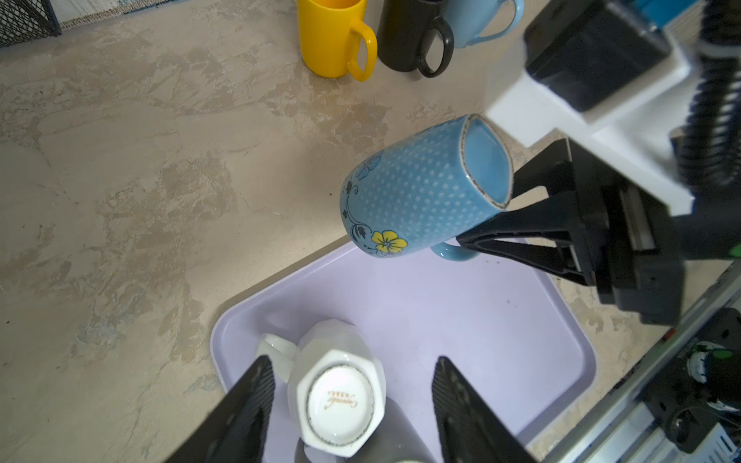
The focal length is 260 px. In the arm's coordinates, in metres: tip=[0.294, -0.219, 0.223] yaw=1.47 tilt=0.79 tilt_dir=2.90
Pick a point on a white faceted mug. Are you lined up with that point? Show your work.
White faceted mug: at (330, 370)
Spot straight below the gripper: (340, 343)
Gap right in the picture ≈ -0.007 m
Gap up in the picture ≈ -0.015 m
Picture right, in the arm's axes = (cos(yaw), sin(yaw)) = (cos(1.47), sin(1.47)) = (0.101, 0.995)
Picture up, in the arm's axes = (-sin(yaw), cos(yaw)) = (-0.995, 0.101)
Move = gap right × picture right + gap up × picture up = -0.007 × (0.101, 0.995) + (-0.015) × (-0.995, 0.101) = (0.014, -0.008) m
New position = tip + move = (0.294, -0.219) + (0.014, -0.008) = (0.308, -0.227) m
Distance to move = √(0.014² + (-0.008)²) = 0.016 m
Lined up (within 0.02 m)? 0.016 < 0.02, so yes
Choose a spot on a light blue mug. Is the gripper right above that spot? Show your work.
Light blue mug: at (433, 185)
Spot straight below the gripper: (340, 343)
Gap right in the picture ≈ 0.041 m
Gap up in the picture ≈ 0.079 m
Picture right, in the arm's axes = (cos(yaw), sin(yaw)) = (cos(1.47), sin(1.47)) = (0.101, 0.995)
Picture up, in the arm's axes = (-sin(yaw), cos(yaw)) = (-0.995, 0.101)
Move = gap right × picture right + gap up × picture up = 0.041 × (0.101, 0.995) + 0.079 × (-0.995, 0.101) = (-0.074, 0.049) m
New position = tip + move = (0.294, -0.219) + (-0.074, 0.049) = (0.220, -0.170) m
Distance to move = √((-0.074)² + 0.049²) = 0.089 m
Lined up (within 0.02 m)? 0.089 ≥ 0.02, so no
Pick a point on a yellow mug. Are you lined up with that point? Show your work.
Yellow mug: at (333, 27)
Spot straight below the gripper: (340, 343)
Gap right in the picture ≈ -0.011 m
Gap up in the picture ≈ 0.303 m
Picture right, in the arm's axes = (cos(yaw), sin(yaw)) = (cos(1.47), sin(1.47)) = (0.101, 0.995)
Picture up, in the arm's axes = (-sin(yaw), cos(yaw)) = (-0.995, 0.101)
Move = gap right × picture right + gap up × picture up = -0.011 × (0.101, 0.995) + 0.303 × (-0.995, 0.101) = (-0.303, 0.020) m
New position = tip + move = (0.294, -0.219) + (-0.303, 0.020) = (-0.009, -0.199) m
Distance to move = √((-0.303)² + 0.020²) = 0.304 m
Lined up (within 0.02 m)? 0.304 ≥ 0.02, so no
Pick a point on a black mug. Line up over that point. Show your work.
Black mug: at (413, 20)
Spot straight below the gripper: (340, 343)
Gap right in the picture ≈ 0.085 m
Gap up in the picture ≈ 0.334 m
Picture right, in the arm's axes = (cos(yaw), sin(yaw)) = (cos(1.47), sin(1.47)) = (0.101, 0.995)
Picture up, in the arm's axes = (-sin(yaw), cos(yaw)) = (-0.995, 0.101)
Move = gap right × picture right + gap up × picture up = 0.085 × (0.101, 0.995) + 0.334 × (-0.995, 0.101) = (-0.324, 0.118) m
New position = tip + move = (0.294, -0.219) + (-0.324, 0.118) = (-0.030, -0.101) m
Distance to move = √((-0.324)² + 0.118²) = 0.345 m
Lined up before the move (within 0.02 m)? 0.345 ≥ 0.02, so no
